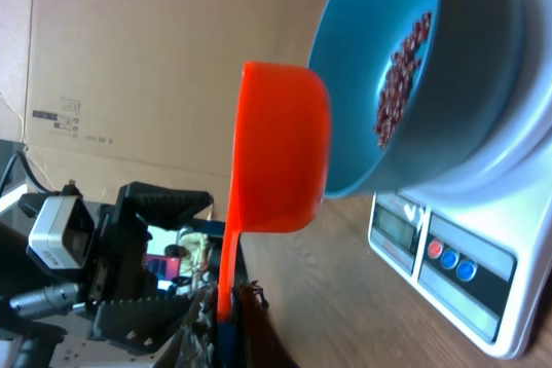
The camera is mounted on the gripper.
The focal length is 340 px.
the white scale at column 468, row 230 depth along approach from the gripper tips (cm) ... 9.9
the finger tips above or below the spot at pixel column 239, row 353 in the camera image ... above
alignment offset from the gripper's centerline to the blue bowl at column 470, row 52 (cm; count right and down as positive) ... (9.9, -6.2)
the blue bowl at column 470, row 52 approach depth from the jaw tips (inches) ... 3.1
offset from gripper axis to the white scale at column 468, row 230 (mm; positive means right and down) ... (140, 39)
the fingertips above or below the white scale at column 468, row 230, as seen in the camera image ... below
